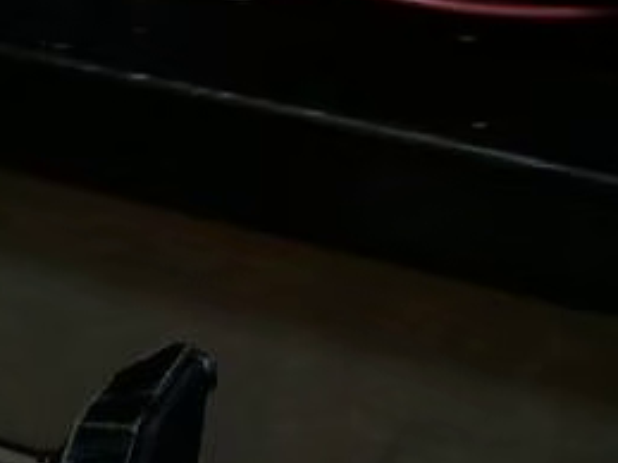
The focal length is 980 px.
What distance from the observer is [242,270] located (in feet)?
1.050

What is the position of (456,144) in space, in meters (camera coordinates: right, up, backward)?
(0.036, 0.021, -0.234)

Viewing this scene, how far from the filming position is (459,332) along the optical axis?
30.4 cm

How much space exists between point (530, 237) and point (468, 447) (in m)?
0.123

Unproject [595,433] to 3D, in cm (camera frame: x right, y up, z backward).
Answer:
(9.4, -6.6, -31.3)

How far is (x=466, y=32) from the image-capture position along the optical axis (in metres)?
0.264

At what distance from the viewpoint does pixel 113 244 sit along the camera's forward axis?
1.096ft

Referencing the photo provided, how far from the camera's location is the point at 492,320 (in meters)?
0.295

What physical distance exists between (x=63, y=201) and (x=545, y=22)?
16.7cm

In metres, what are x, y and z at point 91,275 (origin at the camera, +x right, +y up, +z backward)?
(-0.076, -0.016, -0.349)

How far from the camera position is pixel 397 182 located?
0.246 metres

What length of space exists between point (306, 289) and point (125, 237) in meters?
0.065

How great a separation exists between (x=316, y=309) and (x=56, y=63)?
114 mm

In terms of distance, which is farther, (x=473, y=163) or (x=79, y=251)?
(x=79, y=251)

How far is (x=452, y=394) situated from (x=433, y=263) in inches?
3.14

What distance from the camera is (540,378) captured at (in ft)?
0.999

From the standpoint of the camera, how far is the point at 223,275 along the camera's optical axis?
12.77 inches

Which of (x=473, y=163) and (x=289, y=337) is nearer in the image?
(x=473, y=163)

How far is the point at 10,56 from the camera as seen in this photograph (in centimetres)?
26.7

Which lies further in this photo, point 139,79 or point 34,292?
point 34,292

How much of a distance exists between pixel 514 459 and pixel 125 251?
6.02 inches
